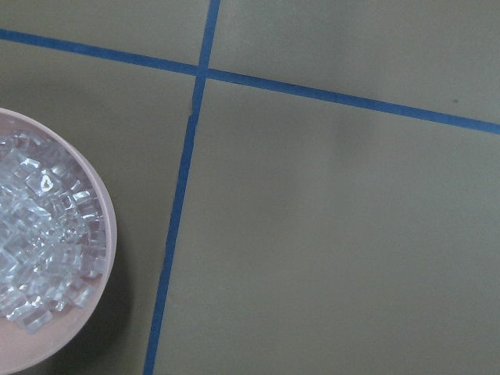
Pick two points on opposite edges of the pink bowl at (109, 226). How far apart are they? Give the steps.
Physical span ≈ 15.8 cm
Edges: (58, 136), (58, 351)
Span in pixels = 351 − 136 = 215 px
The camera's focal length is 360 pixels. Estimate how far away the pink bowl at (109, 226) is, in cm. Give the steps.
Distance from the camera = focal length × physical span / span in pixels = 360 × 15.8 / 215 = 26.5 cm
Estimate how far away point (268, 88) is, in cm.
36.4
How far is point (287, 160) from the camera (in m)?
0.37
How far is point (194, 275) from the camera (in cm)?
36.6
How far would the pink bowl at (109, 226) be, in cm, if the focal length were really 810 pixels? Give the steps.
Distance from the camera = focal length × physical span / span in pixels = 810 × 15.8 / 215 = 59.5 cm
